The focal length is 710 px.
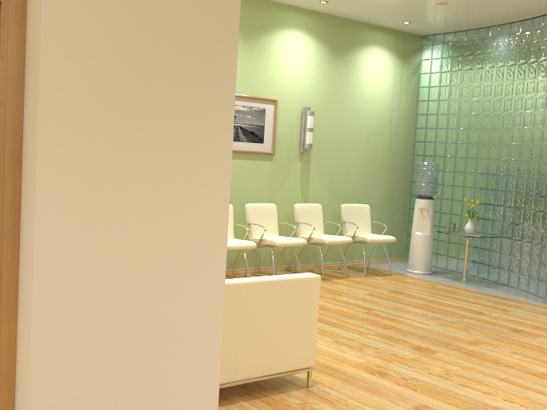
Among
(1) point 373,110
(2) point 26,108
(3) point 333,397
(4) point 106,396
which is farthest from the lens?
(1) point 373,110

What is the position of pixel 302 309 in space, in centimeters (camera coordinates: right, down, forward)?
(18, 66, 446)

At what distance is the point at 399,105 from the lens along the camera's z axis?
33.5 ft

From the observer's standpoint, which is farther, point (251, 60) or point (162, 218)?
point (251, 60)

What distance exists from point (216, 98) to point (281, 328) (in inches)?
64.2

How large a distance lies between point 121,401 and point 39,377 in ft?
1.39

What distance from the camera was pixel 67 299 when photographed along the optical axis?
3.03m

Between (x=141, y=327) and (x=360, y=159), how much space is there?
6.93m

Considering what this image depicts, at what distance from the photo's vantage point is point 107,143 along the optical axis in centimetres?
308

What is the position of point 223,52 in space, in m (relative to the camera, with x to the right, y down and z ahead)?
(-0.24, -0.73, 3.40)

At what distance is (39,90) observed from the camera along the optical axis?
287 cm

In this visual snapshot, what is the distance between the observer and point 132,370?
326 cm

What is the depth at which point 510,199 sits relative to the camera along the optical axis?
897 cm

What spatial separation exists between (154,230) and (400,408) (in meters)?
2.02

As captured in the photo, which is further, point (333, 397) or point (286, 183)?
point (286, 183)

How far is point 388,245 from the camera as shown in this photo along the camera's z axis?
10369 mm

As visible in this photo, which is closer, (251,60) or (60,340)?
(60,340)

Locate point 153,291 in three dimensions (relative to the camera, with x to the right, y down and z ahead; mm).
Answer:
(-561, 402, 3285)

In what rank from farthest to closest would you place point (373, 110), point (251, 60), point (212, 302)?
point (373, 110)
point (251, 60)
point (212, 302)

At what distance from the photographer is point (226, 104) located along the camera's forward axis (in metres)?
3.44

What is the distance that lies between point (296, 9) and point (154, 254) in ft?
20.6

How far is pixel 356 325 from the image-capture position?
20.9 ft

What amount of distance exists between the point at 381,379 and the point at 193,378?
181 centimetres
